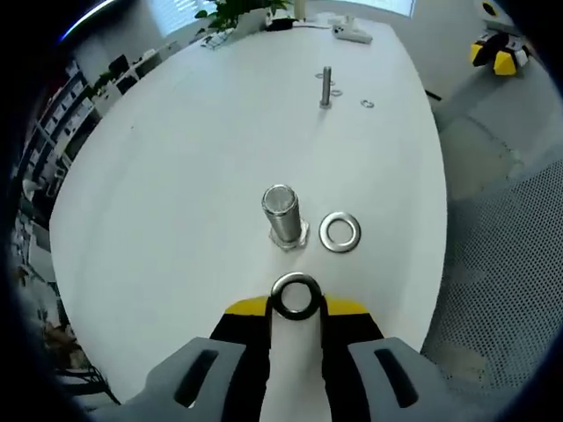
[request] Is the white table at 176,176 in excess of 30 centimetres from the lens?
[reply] no
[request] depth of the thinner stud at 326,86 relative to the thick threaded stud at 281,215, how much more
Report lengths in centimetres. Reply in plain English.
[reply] My estimate is 9 centimetres.
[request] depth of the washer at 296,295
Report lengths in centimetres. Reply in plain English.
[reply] Looks like 14 centimetres.
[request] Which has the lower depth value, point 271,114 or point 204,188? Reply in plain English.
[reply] Point 204,188 sits closer.
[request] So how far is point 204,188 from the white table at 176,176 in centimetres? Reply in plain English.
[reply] roughly 6 centimetres
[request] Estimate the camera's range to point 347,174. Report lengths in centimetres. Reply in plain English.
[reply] It's about 19 centimetres away.
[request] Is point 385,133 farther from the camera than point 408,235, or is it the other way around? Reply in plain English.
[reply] My answer is point 385,133.
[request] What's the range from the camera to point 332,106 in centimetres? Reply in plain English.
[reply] Maybe 23 centimetres.
